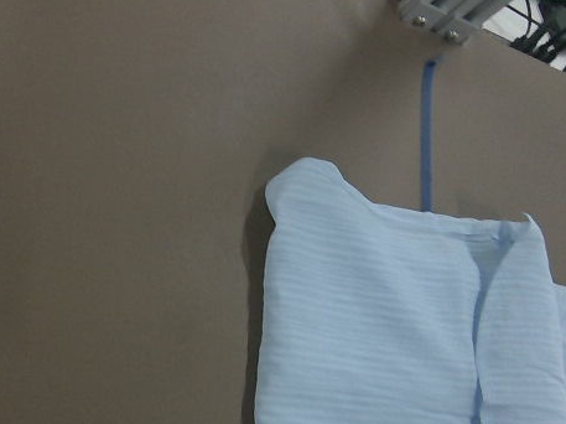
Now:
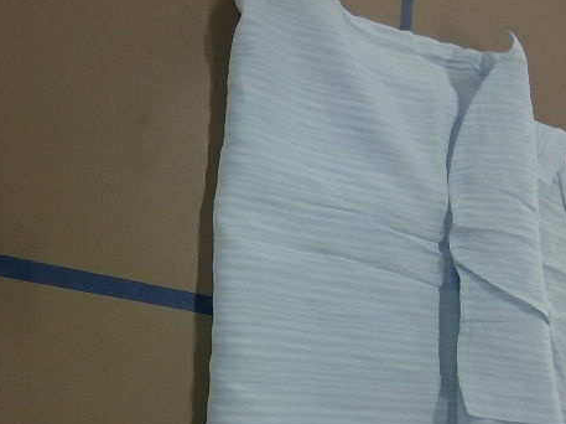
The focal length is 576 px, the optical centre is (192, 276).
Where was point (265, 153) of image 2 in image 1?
[301, 347]
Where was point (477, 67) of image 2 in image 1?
[496, 236]
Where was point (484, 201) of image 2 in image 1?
[512, 374]
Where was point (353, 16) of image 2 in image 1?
[375, 205]
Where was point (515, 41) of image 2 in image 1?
[531, 222]
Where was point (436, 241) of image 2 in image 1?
[468, 416]
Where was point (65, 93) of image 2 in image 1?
[120, 310]
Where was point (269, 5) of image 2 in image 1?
[300, 208]
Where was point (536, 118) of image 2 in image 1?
[556, 282]
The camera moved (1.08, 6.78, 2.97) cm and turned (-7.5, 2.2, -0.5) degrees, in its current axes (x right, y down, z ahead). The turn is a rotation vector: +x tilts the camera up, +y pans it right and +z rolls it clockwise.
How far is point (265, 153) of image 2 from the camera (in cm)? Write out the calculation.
Same point in image 1: (301, 347)
Lens distortion: small
With the camera's turn undone = (301, 347) rotated by (7.5, -2.2, 0.5) degrees = (277, 272)
Shift in y = 272 - 153 = 119 px
Pixels from centre = 272 - 276 = -4 px
Depth = (focal length · move down - pixels from centre · move ahead) / shift = (576 · 6.78 - (-4) · 2.97) / 119 = (3905.28 - (-11.88)) / 119 = 3917.16 / 119 = 32.9 cm
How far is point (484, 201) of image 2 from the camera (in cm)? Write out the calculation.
Same point in image 1: (512, 374)
Lens distortion: small
With the camera's turn undone = (512, 374) rotated by (7.5, -2.2, 0.5) degrees = (479, 299)
Shift in y = 299 - 201 = 98 px
Pixels from centre = 299 - 276 = 23 px
Depth = (focal length · move down - pixels from centre · move ahead) / shift = (576 · 6.78 - 23 · 2.97) / 98 = (3905.28 - 68.31) / 98 = 3836.97 / 98 = 39.2 cm
